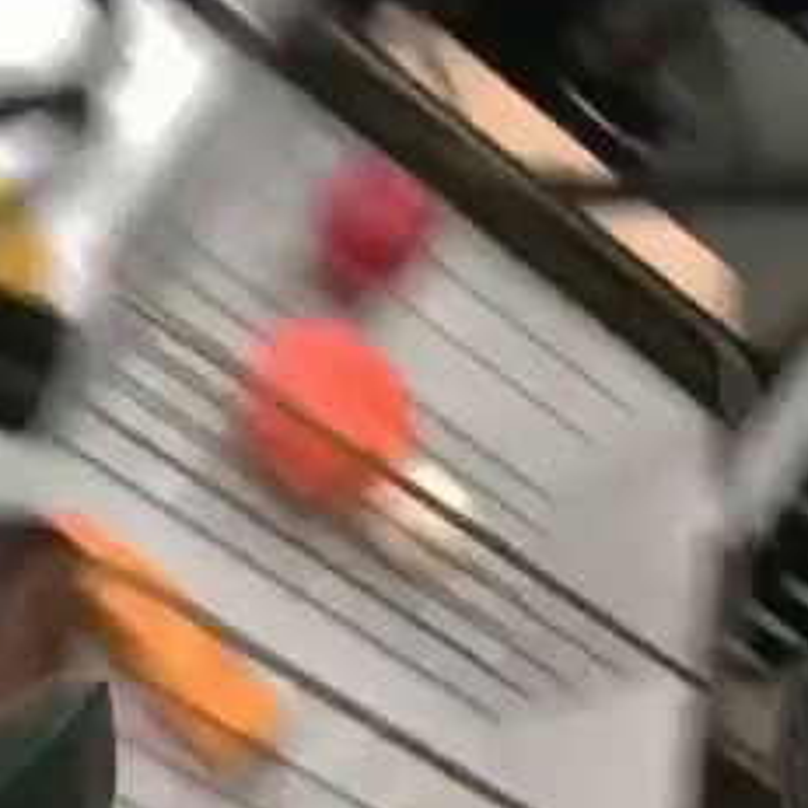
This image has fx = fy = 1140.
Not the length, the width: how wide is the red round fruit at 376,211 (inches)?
2.6 inches

